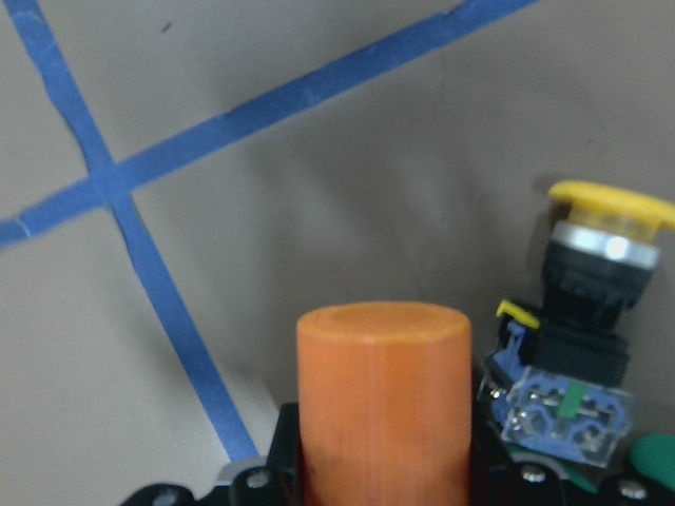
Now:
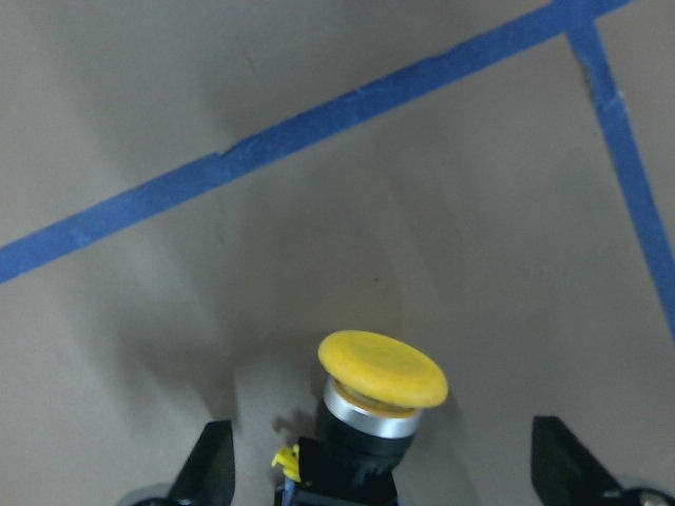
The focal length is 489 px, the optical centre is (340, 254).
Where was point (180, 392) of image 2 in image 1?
[385, 291]
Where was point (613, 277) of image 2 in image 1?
out of view
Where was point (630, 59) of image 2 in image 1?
out of view
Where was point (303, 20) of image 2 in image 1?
out of view
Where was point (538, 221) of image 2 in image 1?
out of view
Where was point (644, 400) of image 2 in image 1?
out of view
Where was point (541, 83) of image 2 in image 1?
out of view
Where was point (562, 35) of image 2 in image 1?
out of view
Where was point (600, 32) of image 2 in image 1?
out of view
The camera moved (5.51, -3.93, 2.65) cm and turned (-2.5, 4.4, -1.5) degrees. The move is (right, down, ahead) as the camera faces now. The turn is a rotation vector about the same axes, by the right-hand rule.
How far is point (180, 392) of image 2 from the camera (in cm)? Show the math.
Same point in image 1: (385, 291)
Lens distortion: small
Without the rotation = (385, 291) rotated by (2.5, -4.4, 1.5) degrees = (347, 270)
Disparity in x = 347 - 180 = 167 px
Pixels from centre = 347 - 340 = 7 px
Depth = (focal length × move right - pixels from centre × move ahead) / disparity = (489 × 5.51 - 7 × 2.65) / 167 = (2694.39 - 18.55) / 167 = 2675.84 / 167 = 16.0 cm
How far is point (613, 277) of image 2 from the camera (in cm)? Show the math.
Same point in image 1: out of view, so can't triangulate
Estimated depth ≈ 17.0 cm
